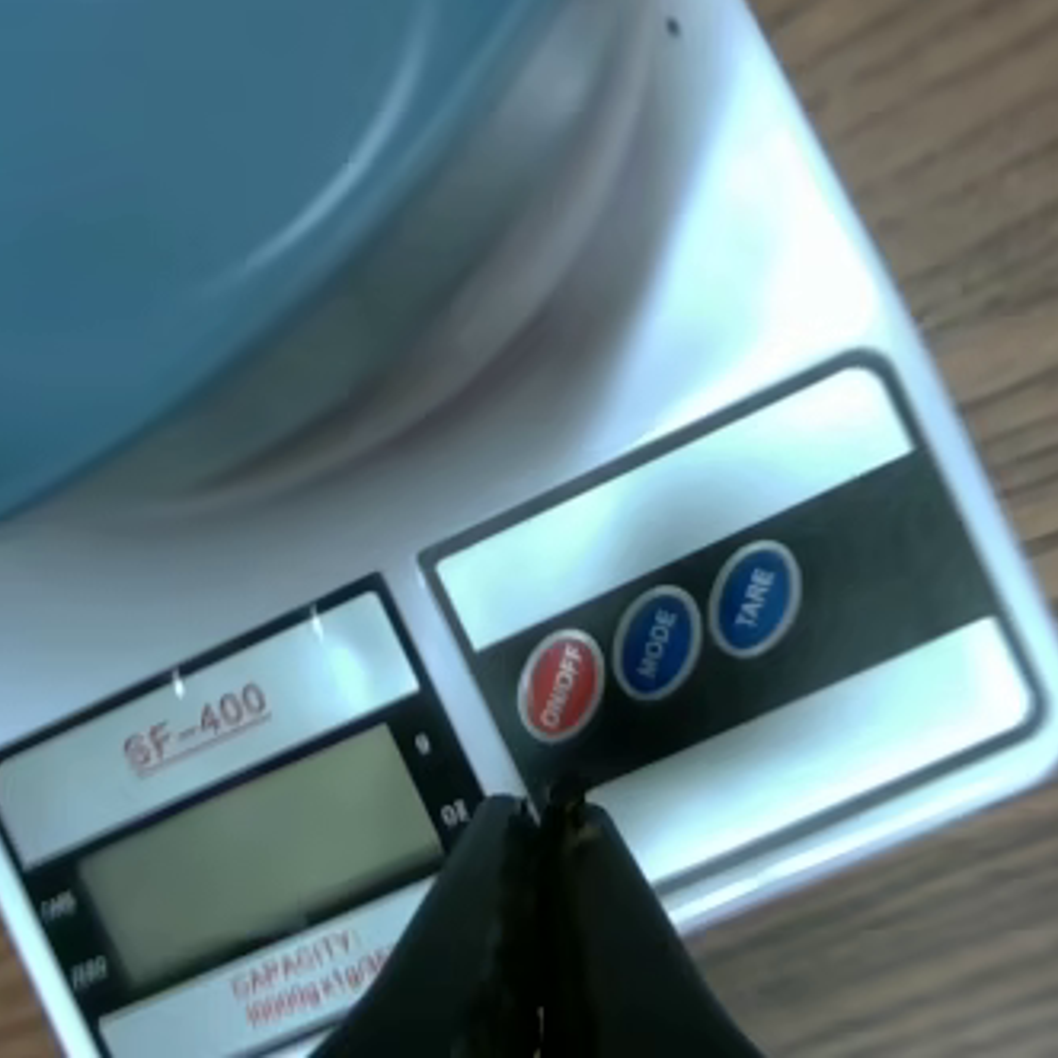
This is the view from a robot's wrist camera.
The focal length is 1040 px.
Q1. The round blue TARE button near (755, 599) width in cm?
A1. 1.1

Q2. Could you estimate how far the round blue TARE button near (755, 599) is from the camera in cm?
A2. 13.8

